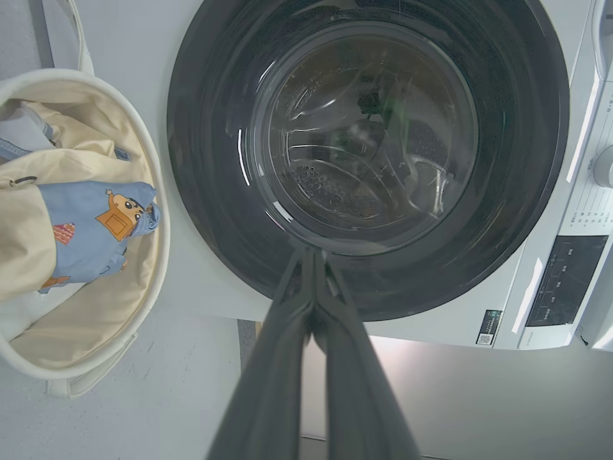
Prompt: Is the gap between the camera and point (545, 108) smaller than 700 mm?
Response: yes

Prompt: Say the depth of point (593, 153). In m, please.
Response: about 0.343 m

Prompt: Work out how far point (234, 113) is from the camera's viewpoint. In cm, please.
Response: about 41.5 cm

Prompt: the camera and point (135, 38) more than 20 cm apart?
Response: yes

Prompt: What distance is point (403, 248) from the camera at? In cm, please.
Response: about 44.5 cm

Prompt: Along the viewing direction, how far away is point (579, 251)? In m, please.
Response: about 0.394 m

